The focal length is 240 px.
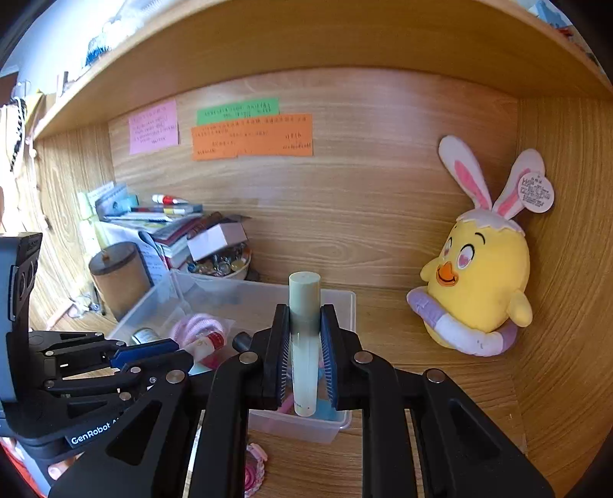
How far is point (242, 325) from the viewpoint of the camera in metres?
0.32

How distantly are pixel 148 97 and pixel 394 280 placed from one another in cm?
53.5

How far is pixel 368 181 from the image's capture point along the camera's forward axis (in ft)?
1.04

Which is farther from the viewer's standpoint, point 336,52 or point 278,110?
point 278,110

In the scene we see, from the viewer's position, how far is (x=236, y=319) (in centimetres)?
32.5

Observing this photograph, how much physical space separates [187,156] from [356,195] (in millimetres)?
295

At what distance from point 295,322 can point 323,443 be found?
16.4 centimetres

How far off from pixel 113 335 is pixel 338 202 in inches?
13.67

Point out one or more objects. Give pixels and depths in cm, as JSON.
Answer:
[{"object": "pale green tube", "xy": [304, 337], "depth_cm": 11.4}]

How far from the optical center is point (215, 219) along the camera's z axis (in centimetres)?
34.9

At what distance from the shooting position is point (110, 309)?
0.925 ft

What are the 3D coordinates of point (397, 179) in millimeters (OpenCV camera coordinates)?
(136, -105, 305)

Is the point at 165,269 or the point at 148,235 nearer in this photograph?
the point at 148,235

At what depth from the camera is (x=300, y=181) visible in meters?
0.34

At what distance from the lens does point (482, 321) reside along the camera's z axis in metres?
0.19

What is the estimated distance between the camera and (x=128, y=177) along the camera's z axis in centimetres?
40.5

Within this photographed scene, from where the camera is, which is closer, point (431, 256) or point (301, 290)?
point (301, 290)

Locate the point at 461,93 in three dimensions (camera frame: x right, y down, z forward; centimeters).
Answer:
(22.0, -22.2, 21.4)
